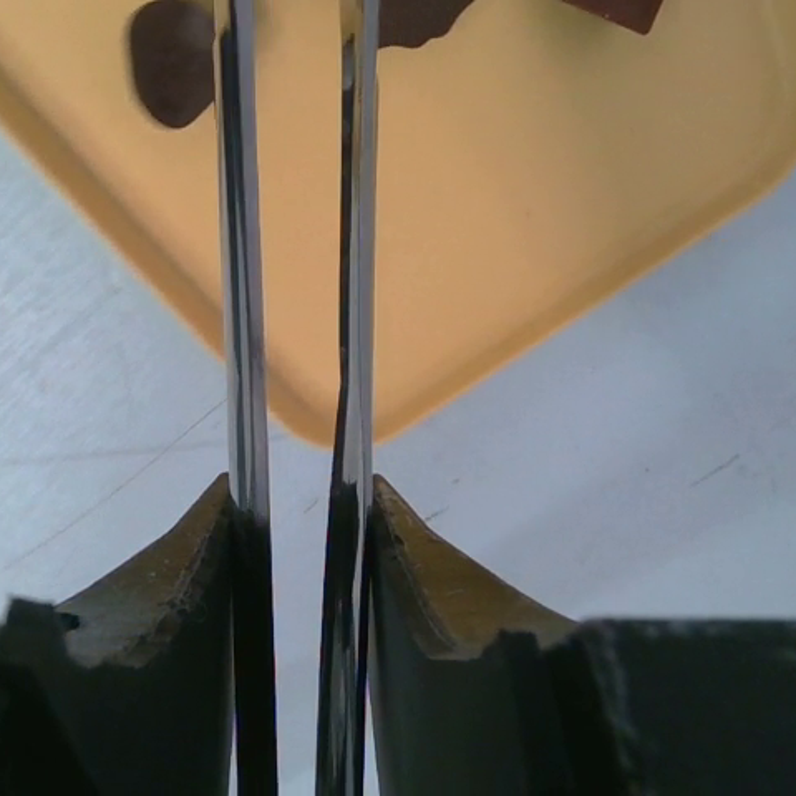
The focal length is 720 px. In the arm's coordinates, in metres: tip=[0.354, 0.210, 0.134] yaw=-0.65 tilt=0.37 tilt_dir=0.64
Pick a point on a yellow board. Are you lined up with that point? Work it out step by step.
Yellow board: pixel (582, 136)
Spot straight below the gripper: (266, 276)
Offset right in the image ≈ 0.111 m
Offset up in the image ≈ 0.044 m
Image right, in the arm's axes = (cos(yaw), sin(yaw)) = (cos(-0.65), sin(-0.65)) = (0.796, -0.605)
Image up, in the arm's axes = (-sin(yaw), cos(yaw)) = (0.605, 0.796)
Move = offset right × image right + offset up × image up = 0.111 × (0.796, -0.605) + 0.044 × (0.605, 0.796) = (0.115, -0.032) m
Goal = tip + move = (0.354, 0.210) + (0.115, -0.032) = (0.469, 0.178) m
Length of the move = √(0.115² + (-0.032)²) = 0.119 m
Lined up (within 0.02 m)? 0.119 ≥ 0.02, so no
